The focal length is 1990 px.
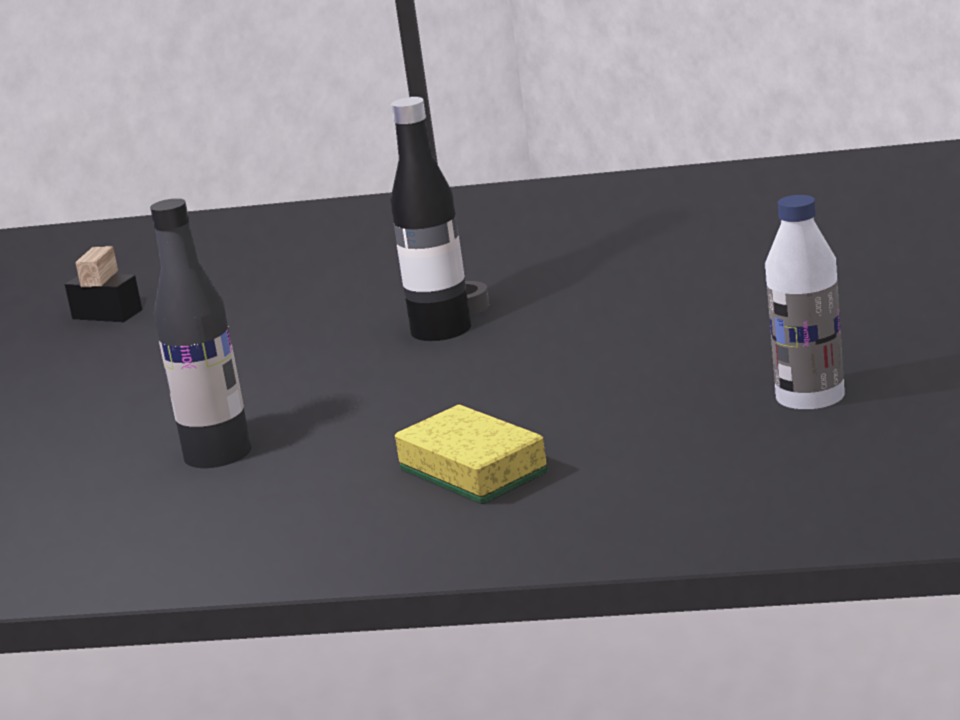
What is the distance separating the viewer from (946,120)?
4.001 metres

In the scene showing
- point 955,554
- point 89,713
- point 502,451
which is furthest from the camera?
point 89,713

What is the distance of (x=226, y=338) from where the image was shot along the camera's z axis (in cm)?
169.9

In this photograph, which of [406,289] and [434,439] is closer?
[434,439]

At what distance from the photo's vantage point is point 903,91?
4052 millimetres

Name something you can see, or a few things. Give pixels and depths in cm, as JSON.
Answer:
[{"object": "bottle", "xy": [196, 347], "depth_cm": 168.0}, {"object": "block", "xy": [96, 266], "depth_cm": 207.3}]

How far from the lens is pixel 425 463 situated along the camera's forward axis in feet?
5.363

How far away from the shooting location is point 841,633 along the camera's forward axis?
3027mm

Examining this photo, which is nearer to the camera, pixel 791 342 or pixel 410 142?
pixel 791 342

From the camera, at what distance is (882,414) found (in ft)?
5.405

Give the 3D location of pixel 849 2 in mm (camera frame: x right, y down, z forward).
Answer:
(755, -730, 4071)

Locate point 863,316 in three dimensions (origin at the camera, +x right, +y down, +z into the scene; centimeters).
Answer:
(35.5, -4.0, 184.4)

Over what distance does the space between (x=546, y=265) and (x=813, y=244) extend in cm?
49.5

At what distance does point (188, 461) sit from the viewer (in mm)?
1732

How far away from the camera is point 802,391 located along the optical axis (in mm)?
1670

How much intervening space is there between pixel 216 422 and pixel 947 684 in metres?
1.520

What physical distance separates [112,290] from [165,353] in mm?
407

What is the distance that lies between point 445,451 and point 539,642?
1.554 meters
